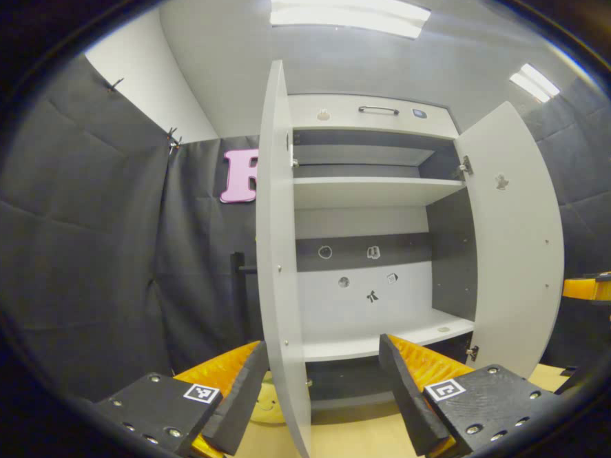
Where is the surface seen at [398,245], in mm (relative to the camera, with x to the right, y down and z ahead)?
(350, 71, 777)

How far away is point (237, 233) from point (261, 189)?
716 millimetres

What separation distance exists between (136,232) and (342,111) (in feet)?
3.278

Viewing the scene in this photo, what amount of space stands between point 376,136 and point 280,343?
63.0 cm

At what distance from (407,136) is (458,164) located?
193 millimetres

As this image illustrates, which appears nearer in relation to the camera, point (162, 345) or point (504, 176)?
point (504, 176)

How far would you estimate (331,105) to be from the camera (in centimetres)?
55.6

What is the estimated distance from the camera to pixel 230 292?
0.861 meters

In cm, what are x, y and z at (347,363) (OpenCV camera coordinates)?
(14.7, 56.9, 66.9)

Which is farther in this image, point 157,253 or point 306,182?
point 157,253

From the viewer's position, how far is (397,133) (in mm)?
553

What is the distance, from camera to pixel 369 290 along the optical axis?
0.746 metres

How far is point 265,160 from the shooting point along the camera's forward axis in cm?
24.9

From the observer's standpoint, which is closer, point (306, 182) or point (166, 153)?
point (306, 182)

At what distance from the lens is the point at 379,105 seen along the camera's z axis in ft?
1.831

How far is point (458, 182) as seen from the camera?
1.749 feet

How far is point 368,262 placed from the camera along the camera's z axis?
765 millimetres
